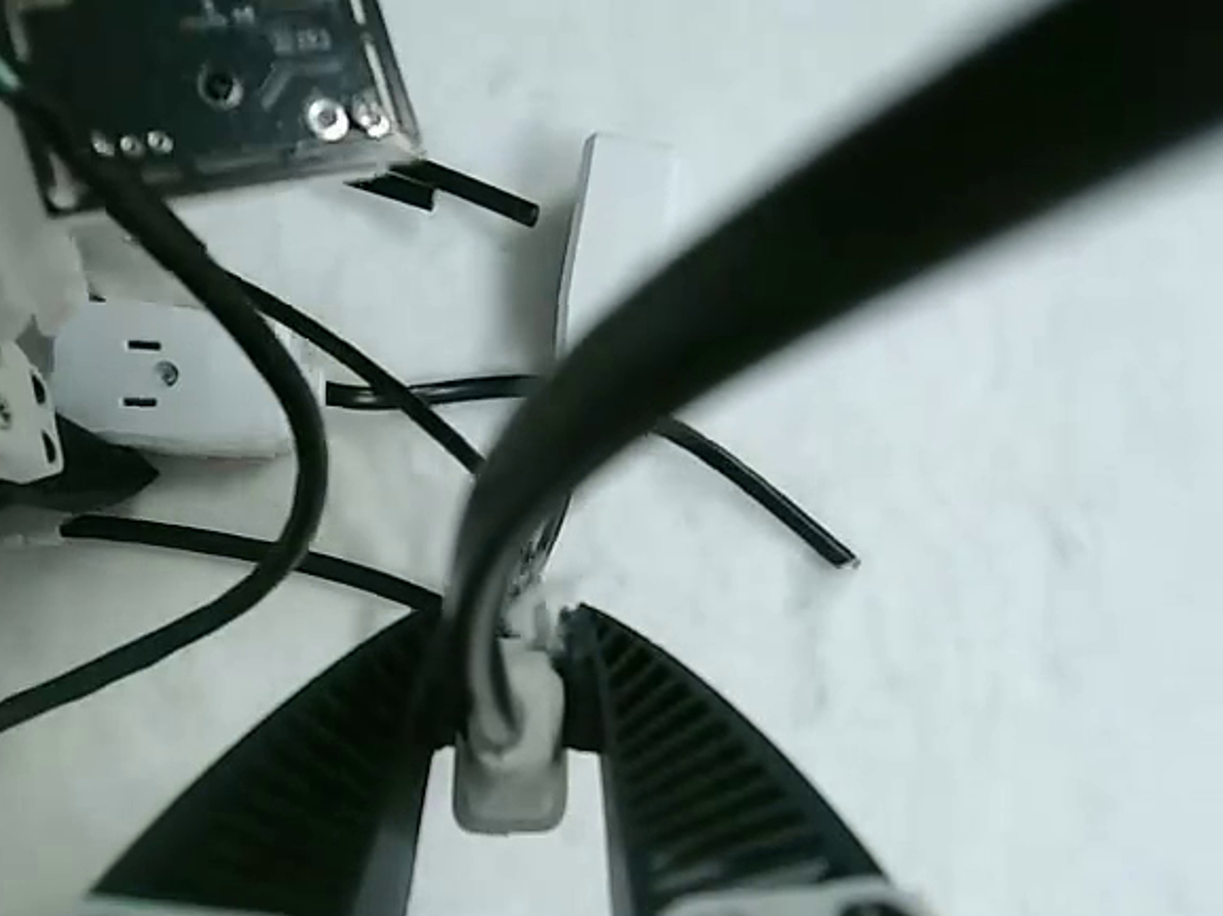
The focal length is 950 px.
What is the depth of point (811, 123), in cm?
23.1
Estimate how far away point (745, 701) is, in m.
0.216
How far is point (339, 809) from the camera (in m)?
0.094
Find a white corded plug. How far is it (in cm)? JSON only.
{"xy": [149, 375], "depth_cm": 19.9}
